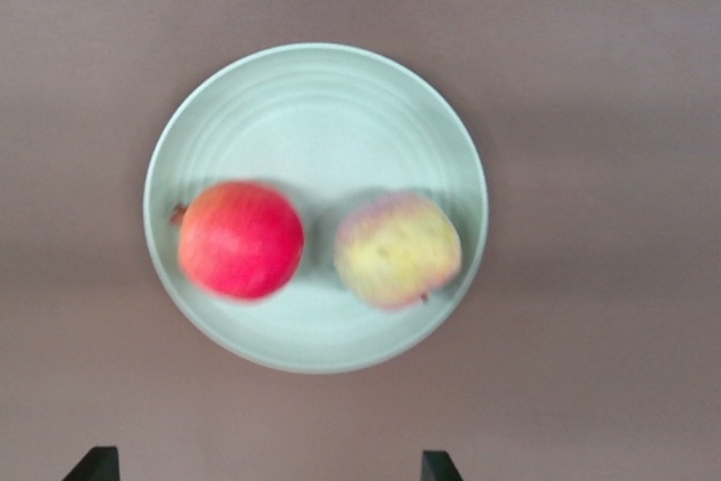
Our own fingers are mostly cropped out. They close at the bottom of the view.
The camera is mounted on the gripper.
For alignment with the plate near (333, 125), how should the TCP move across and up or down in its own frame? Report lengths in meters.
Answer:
Right: 0.029 meters, up: 0.137 meters.
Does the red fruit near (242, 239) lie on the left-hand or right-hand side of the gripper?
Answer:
Left.
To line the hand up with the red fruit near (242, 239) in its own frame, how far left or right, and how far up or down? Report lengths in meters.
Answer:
Left: 0.027 meters, up: 0.064 meters.
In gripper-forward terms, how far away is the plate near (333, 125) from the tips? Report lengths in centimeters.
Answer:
19.4 centimeters.
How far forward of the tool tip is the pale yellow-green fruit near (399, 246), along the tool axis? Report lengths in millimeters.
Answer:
146 millimeters.
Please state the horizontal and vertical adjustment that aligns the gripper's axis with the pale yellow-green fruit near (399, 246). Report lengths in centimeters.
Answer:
Right: 6.5 centimeters, up: 6.0 centimeters.
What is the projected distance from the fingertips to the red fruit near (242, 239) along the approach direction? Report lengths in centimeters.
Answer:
14.7 centimeters.
